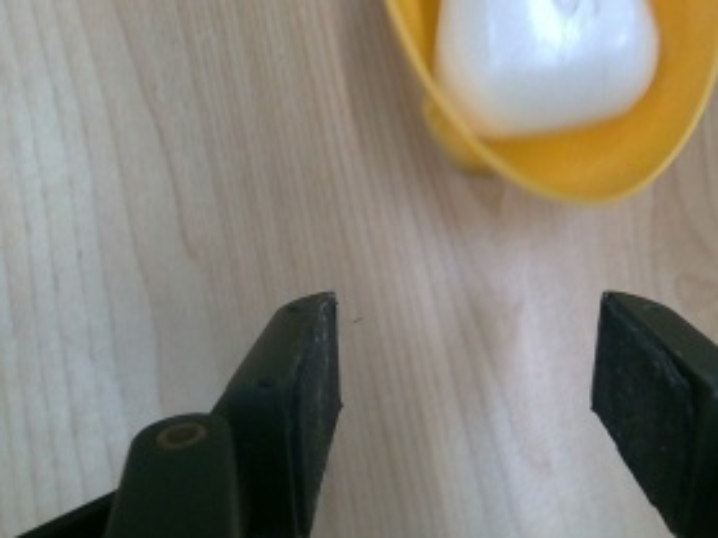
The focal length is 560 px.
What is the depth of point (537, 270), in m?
0.173
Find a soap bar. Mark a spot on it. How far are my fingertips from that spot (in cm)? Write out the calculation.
Where the fingertips would meet: at (468, 339), depth ≈ 11.2 cm
Soap bar: at (544, 62), depth ≈ 11.9 cm
Ahead = object depth - fingertip depth = 11.9 - 11.2 = 0.7 cm
Right of the fingertips ≈ 1.7 cm
Down from the fingertips ≈ -5.9 cm
Straight-line distance = sqrt(ahead^2 + right^2 + down^2) = sqrt(0.7^2 + 1.7^2 + (-5.9)^2) = 6.2 cm
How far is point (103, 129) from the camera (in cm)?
16.9
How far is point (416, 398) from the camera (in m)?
0.173
